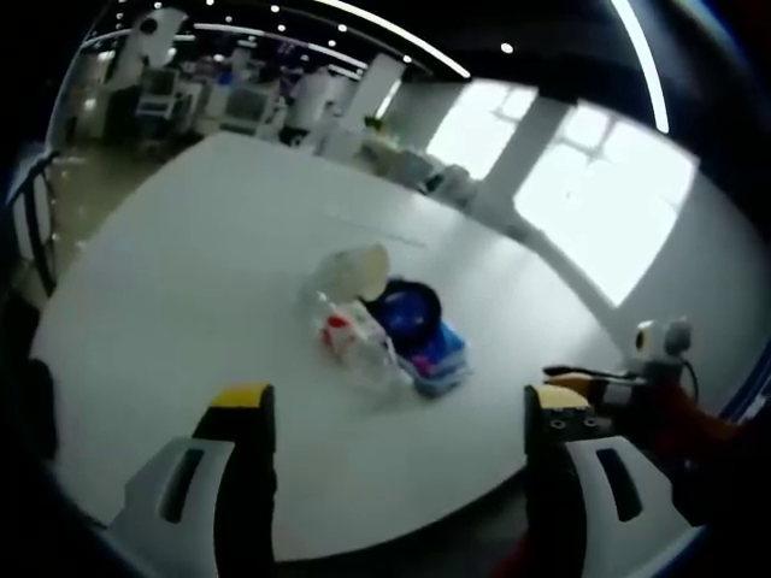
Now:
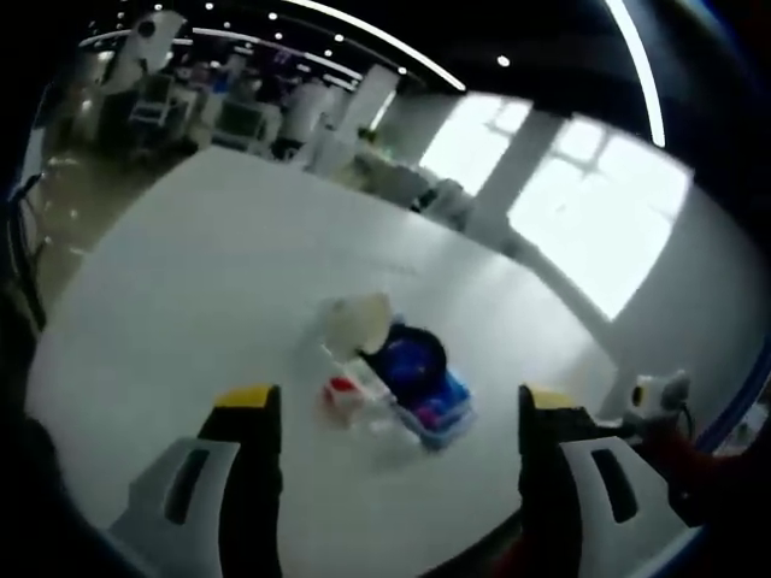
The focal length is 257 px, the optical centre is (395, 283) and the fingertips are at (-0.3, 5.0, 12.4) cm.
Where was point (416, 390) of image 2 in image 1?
[413, 340]
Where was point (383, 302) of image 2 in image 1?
[382, 254]
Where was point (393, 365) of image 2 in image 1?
[391, 316]
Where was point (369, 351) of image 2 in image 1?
[367, 297]
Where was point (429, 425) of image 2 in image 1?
[424, 373]
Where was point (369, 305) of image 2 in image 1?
[368, 256]
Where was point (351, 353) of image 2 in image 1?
[350, 299]
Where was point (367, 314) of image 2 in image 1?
[366, 265]
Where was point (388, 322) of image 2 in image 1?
[387, 274]
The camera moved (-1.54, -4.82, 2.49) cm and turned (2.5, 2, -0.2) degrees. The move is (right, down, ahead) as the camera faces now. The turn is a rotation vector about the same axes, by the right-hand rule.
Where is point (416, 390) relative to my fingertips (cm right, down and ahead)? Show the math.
Match in image 1: (413, 340)
Lens distortion: too large to triangulate
Estimated depth ≈ 30.8 cm
Right of the camera ≈ 2.7 cm
Down from the camera ≈ 13.8 cm
Offset = (right, down, depth) - fingertips = (2.7, 13.8, 30.8) - (-0.3, 5.0, 12.4) = (3.0, 8.8, 18.4) cm
Would the fingertips close on that exact spot? no
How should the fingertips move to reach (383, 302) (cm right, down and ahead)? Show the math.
Match in image 1: (382, 254)
Lens distortion: small
Corrected for the turn = (382, 254) rotated by (-2.5, -2, 0.2) degrees = (373, 265)
Shift in y = 265 - 302 = -37 px
Pixels from centre = 265 - 283 = -18 px
Depth = (focal length · move down - pixels from centre · move ahead) / shift = (257 · (-4.82) - (-18) · 2.49) / (-37) = (-1238.74 - (-44.82)) / (-37) = -1193.92 / (-37) = 32.3 cm
Right of the camera = (x - centre x) · depth / focal length = (383 - 395) · 32.3 / 257 = -1.5 cm
Down from the camera = (y - centre y) · depth / focal length = (302 - 283) · 32.3 / 257 = 2.4 cm
Offset = (right, down, depth) - fingertips = (-1.5, 2.4, 32.3) - (-0.3, 5.0, 12.4) = (-1.2, -2.6, 19.9) cm
Would the fingertips close on that exact spot? no
